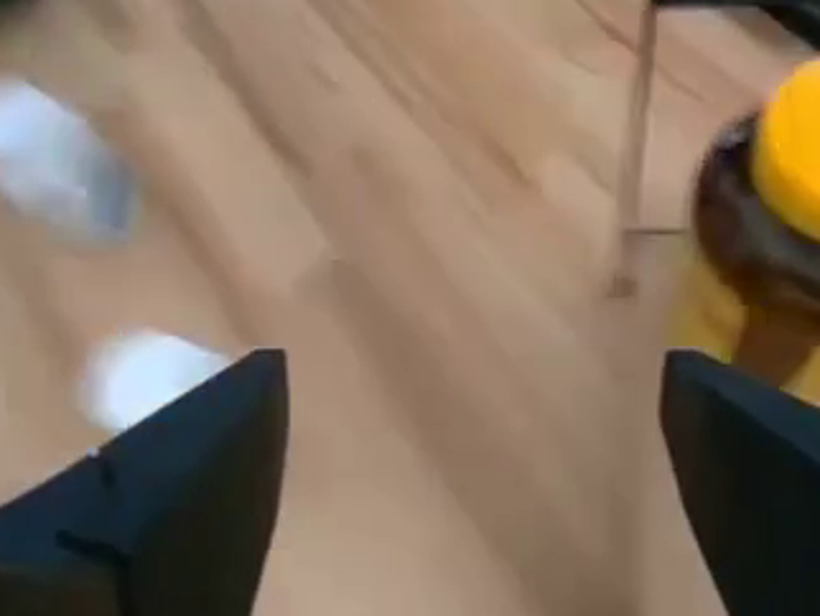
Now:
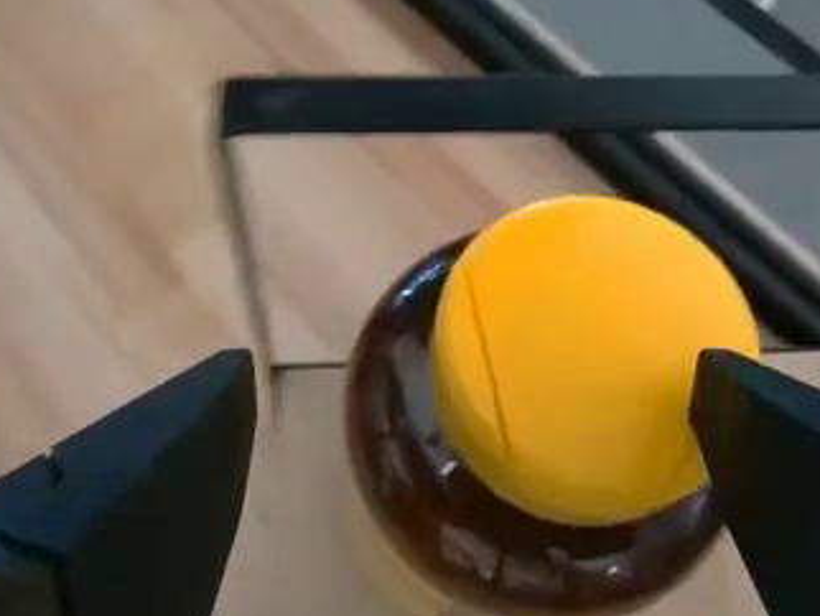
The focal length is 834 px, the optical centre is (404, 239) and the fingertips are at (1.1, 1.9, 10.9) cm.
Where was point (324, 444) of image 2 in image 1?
[666, 287]
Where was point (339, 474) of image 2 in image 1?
[685, 290]
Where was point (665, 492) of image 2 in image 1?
out of view
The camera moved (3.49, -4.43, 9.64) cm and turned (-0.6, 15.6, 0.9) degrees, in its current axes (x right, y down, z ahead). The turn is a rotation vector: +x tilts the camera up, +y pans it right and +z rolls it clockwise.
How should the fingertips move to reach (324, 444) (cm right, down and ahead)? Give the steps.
Match in image 1: (666, 287)
Lens distortion: small
Corrected for the turn = (666, 287) rotated by (0.6, -15.6, -0.9) degrees = (431, 274)
Shift in y = 274 − 444 = -170 px
Pixels from centre = 274 − 239 = 35 px
Depth = (focal length × move down − pixels from centre × move ahead) ÷ shift = (834 × (-4.43) − 35 × 9.64) ÷ (-170) = (-3694.62 − 337.4) ÷ (-170) = -4032.02 ÷ (-170) = 23.7 cm
Right of the camera = (x − centre x) × depth ÷ focal length = (324 − 404) × 23.7 ÷ 834 = -2.3 cm
Down from the camera = (y − centre y) × depth ÷ focal length = (444 − 239) × 23.7 ÷ 834 = 5.8 cm
From the fingertips = (right, down, depth) − fingertips = (-2.3, 5.8, 23.7) − (1.1, 1.9, 10.9) = (-3.4, 3.9, 12.8) cm
Is that point where the fingertips would close? no
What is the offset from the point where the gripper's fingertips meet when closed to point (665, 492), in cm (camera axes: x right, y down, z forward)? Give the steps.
Match in image 1: out of view, so can't triangulate
Depth ≈ 11.2 cm
Right of the camera = (x − centre x) × depth ÷ focal length = (665 − 404) × 11.2 ÷ 834 = 3.5 cm
Down from the camera = (y − centre y) × depth ÷ focal length = (492 − 239) × 11.2 ÷ 834 = 3.4 cm
From the fingertips = (right, down, depth) − fingertips = (3.5, 3.4, 11.2) − (1.1, 1.9, 10.9) = (2.4, 1.5, 0.3) cm
Is that point where the fingertips would close? maybe
